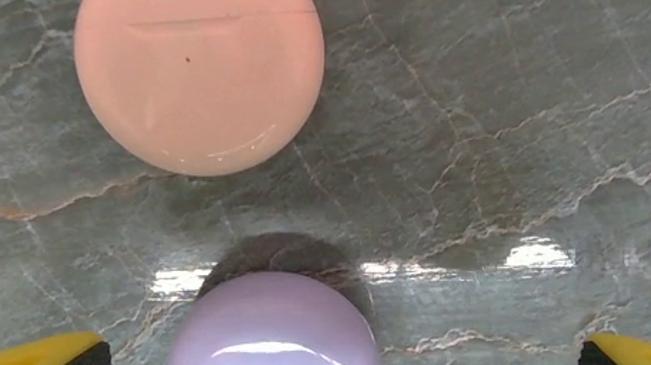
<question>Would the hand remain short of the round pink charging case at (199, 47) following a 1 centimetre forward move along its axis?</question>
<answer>yes</answer>
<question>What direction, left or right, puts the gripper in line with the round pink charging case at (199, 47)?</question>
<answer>left</answer>
